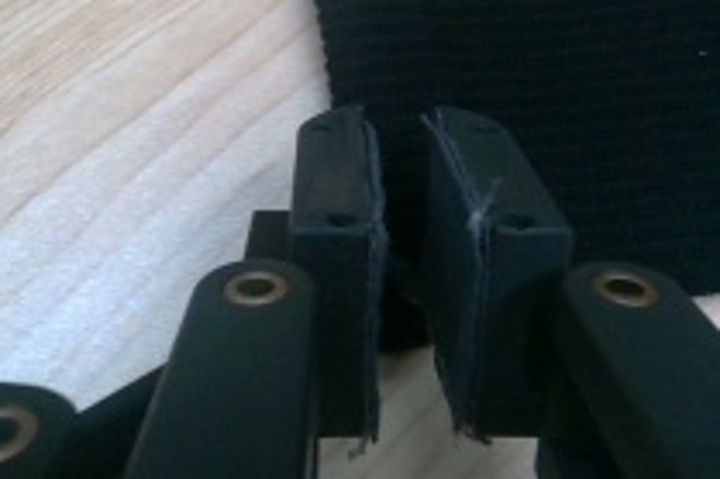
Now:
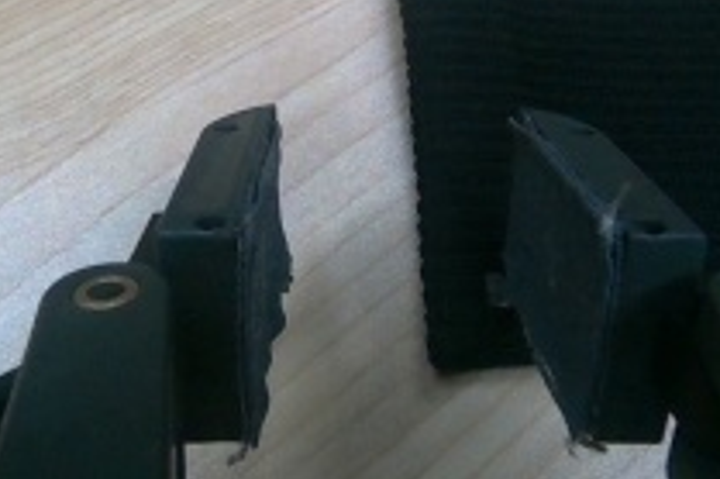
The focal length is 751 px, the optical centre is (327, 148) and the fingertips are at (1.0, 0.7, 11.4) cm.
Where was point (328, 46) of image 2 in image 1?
[232, 20]
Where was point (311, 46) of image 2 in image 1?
[214, 22]
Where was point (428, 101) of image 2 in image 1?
[345, 76]
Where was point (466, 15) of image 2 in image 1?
out of view
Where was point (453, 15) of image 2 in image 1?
out of view
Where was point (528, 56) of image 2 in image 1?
[443, 19]
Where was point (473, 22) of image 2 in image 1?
out of view
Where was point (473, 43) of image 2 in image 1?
[386, 11]
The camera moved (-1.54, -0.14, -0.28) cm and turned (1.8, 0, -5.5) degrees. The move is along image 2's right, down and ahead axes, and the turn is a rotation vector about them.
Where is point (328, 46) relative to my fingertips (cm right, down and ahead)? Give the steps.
Match in image 1: (232, 20)
Lens distortion: small
Corrected for the turn = (232, 20) rotated by (-1.8, 0, 5.5) degrees = (244, 36)
Parallax in x = 244 − 328 = -84 px
Pixels from centre = 244 − 327 = -83 px
Depth = (focal length × move right − pixels from centre × move ahead) ÷ parallax = (751 × (-1.54) − (-83) × (-0.28)) ÷ (-84) = (-1156.54 − 23.24) ÷ (-84) = -1179.78 ÷ (-84) = 14.0 cm
Right of the camera = (x − centre x) × depth ÷ focal length = (328 − 327) × 14.0 ÷ 751 = 0.0 cm
Down from the camera = (y − centre y) × depth ÷ focal length = (46 − 148) × 14.0 ÷ 751 = -1.9 cm
From the fingertips = (right, down, depth) − fingertips = (0.0, -1.9, 14.0) − (1.0, 0.7, 11.4) = (-1.0, -2.6, 2.6) cm
Between the fingers? no
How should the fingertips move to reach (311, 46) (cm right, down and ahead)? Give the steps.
Match in image 1: (214, 22)
Lens distortion: small
Corrected for the turn = (214, 22) rotated by (-1.8, 0, 5.5) degrees = (226, 36)
Parallax in x = 226 − 311 = -85 px
Pixels from centre = 226 − 327 = -101 px
Depth = (focal length × move right − pixels from centre × move ahead) ÷ parallax = (751 × (-1.54) − (-101) × (-0.28)) ÷ (-85) = (-1156.54 − 28.28) ÷ (-85) = -1184.82 ÷ (-85) = 13.9 cm
Right of the camera = (x − centre x) × depth ÷ focal length = (311 − 327) × 13.9 ÷ 751 = -0.3 cm
Down from the camera = (y − centre y) × depth ÷ focal length = (46 − 148) × 13.9 ÷ 751 = -1.9 cm
From the fingertips = (right, down, depth) − fingertips = (-0.3, -1.9, 13.9) − (1.0, 0.7, 11.4) = (-1.3, -2.6, 2.5) cm
Between the fingers? no
